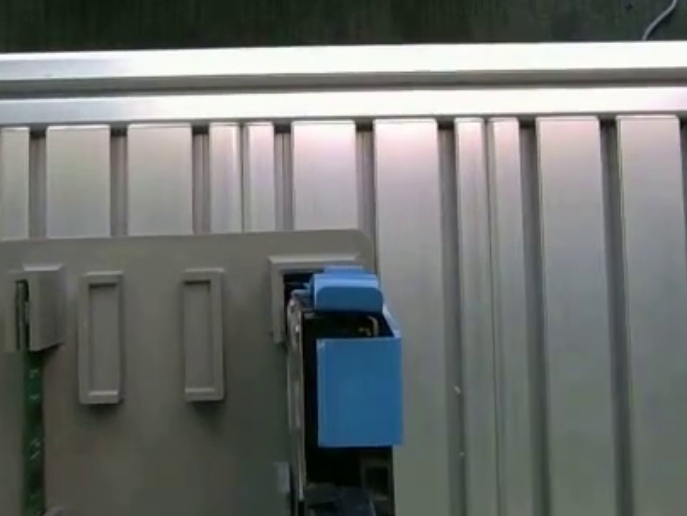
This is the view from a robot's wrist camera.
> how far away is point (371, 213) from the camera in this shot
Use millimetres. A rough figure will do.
328
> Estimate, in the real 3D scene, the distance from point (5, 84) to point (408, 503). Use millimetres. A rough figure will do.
280
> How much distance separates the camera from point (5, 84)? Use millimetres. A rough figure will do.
312
